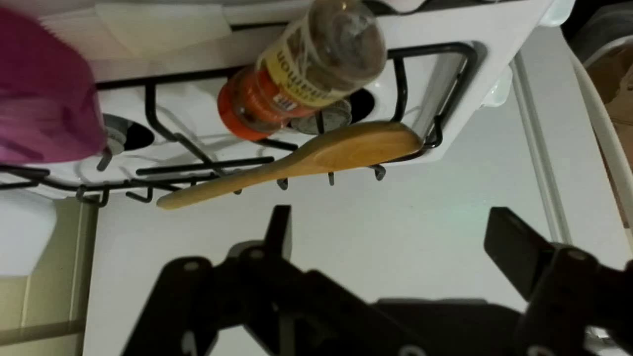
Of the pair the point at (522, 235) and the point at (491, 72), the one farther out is the point at (491, 72).
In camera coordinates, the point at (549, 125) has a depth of 49.6 centimeters.
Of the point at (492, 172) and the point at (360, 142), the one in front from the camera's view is the point at (360, 142).
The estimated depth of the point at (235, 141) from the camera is 41.2 centimeters.
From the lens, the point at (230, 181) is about 35.3 centimeters away.
